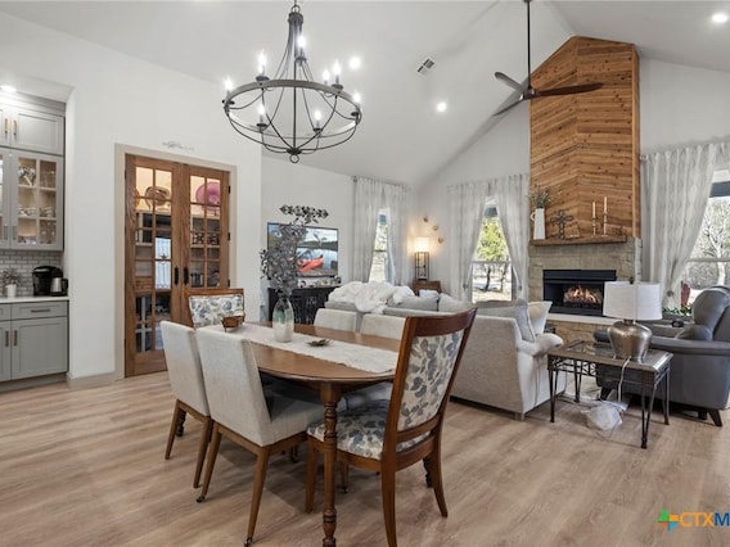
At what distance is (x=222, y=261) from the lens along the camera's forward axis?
4812 millimetres

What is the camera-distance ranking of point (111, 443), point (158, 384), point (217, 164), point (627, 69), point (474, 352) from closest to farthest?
point (111, 443) → point (474, 352) → point (158, 384) → point (217, 164) → point (627, 69)

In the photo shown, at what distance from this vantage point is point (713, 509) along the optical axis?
2.05 meters

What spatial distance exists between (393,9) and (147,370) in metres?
4.86

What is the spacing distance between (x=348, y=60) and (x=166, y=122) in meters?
2.36

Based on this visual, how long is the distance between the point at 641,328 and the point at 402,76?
4.50 metres

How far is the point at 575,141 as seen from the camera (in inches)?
248

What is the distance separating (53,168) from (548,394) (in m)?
5.30

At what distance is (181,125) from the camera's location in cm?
441

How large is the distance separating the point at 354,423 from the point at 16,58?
4.26 metres

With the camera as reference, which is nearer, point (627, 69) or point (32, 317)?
point (32, 317)

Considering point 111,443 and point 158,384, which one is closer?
point 111,443

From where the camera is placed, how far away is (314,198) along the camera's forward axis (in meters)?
6.96

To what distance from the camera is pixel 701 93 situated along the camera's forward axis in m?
5.84

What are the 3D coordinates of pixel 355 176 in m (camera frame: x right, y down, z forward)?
(-0.19, -1.84, 7.58)

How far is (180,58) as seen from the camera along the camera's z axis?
420cm

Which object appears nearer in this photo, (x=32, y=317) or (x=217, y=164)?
(x=32, y=317)

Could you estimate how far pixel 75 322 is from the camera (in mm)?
3762

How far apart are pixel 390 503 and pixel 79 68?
456cm

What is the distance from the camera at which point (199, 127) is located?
4.55 m

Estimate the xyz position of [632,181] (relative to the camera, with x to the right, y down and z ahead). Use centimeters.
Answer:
(390, -134, 592)

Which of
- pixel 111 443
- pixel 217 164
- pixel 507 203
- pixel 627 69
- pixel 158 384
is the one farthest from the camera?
pixel 507 203

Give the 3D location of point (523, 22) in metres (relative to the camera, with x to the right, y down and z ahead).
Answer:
(2.21, -3.50, 5.63)
